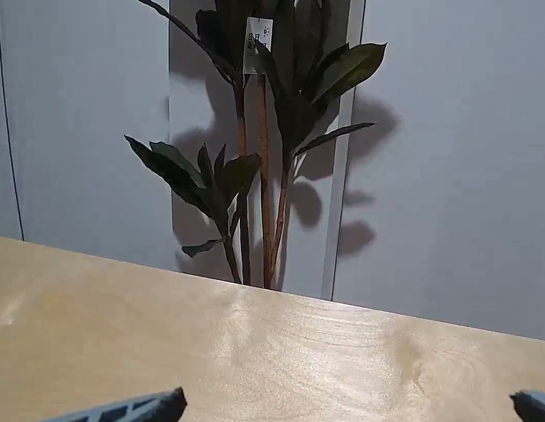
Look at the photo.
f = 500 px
the spot at pixel column 235, row 153 camera range ... 4.8 ft
the spot at pixel column 154, row 236/the spot at pixel column 248, row 385 closer to camera ... the spot at pixel column 248, row 385
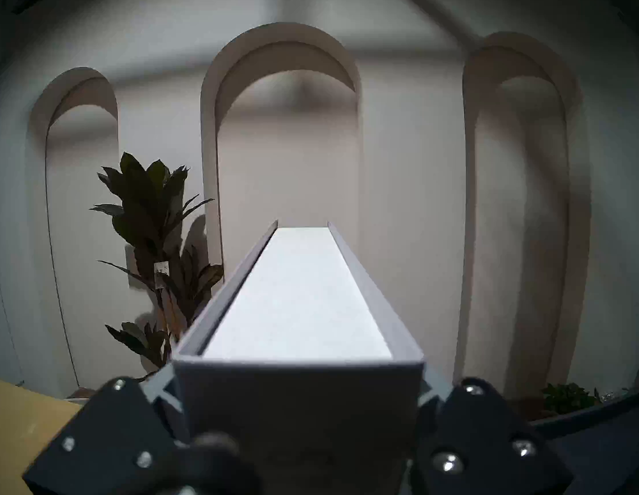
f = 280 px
the spot at pixel column 291, row 369 camera range ... 0.2 ft
the spot at pixel column 418, row 112/the spot at pixel column 335, row 211 closer to camera ... the spot at pixel column 418, row 112
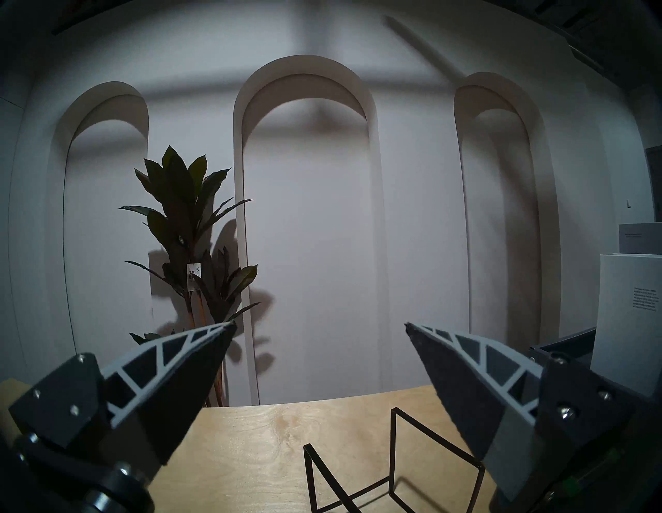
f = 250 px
the spot at pixel column 520, row 320 camera range ... 5.5 ft
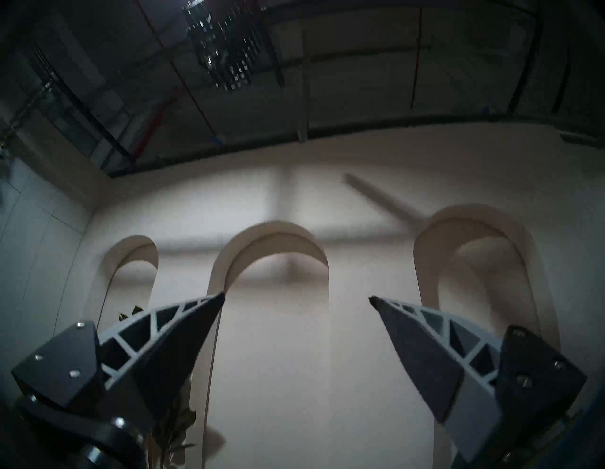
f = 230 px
the spot at pixel column 310, row 132 camera range ... 6.5 ft
